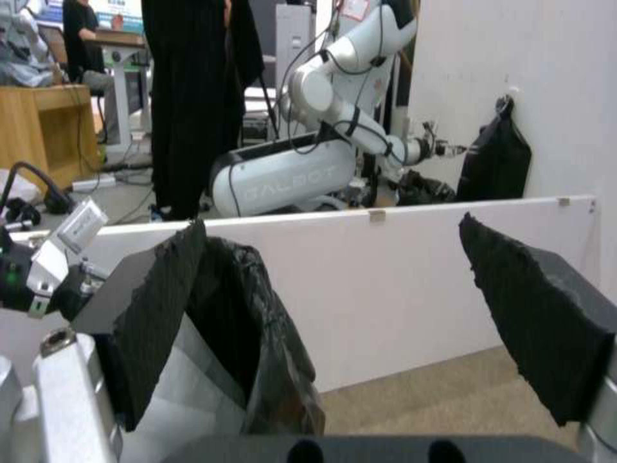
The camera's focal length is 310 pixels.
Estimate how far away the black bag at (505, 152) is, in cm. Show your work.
Actual size ≈ 25.9 cm
Edges: (471, 146), (530, 158)
Apparent size = √((530 − 471)² + (158 − 146)²) = 60 px
Depth = focal length × actual size / apparent size = 310 × 25.9 / 60 = 133.8 cm
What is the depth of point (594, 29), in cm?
109.0
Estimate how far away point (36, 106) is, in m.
1.841
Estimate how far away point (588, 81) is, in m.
1.112
